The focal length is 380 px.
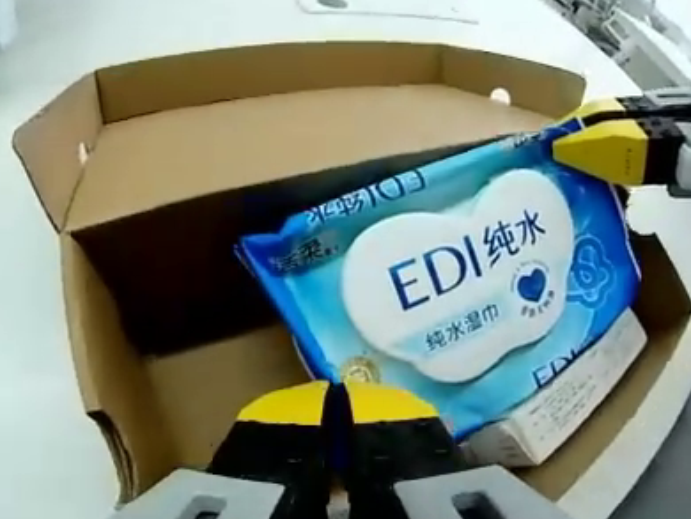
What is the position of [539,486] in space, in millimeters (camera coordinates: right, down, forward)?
(78, 95, 117)

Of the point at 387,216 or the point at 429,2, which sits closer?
the point at 387,216

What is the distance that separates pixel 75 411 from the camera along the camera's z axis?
0.150 m

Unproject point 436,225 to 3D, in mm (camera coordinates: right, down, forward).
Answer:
(35, -13, 143)

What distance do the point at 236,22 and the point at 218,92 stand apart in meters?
0.170

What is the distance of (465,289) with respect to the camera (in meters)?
0.143

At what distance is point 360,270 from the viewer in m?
0.137

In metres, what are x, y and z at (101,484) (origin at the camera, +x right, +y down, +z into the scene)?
(-0.123, 0.121, 0.137)

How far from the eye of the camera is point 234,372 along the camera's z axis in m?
0.182

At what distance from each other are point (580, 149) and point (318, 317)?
0.138m

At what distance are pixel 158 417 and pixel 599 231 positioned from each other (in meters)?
0.231

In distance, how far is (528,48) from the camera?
478 millimetres

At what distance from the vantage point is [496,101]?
0.845 feet

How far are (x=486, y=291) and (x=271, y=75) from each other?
21.4 cm

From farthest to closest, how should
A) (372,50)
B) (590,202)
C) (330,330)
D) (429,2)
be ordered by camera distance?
(429,2), (372,50), (590,202), (330,330)

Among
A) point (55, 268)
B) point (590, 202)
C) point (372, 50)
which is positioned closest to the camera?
point (590, 202)

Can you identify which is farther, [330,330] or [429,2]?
[429,2]

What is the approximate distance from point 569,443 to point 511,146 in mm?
141

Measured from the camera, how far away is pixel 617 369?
159 millimetres

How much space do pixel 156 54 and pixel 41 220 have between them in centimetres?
19.8

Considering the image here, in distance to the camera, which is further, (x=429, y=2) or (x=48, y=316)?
(x=429, y=2)

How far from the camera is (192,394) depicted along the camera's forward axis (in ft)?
0.559

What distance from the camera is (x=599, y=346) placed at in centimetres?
16.4
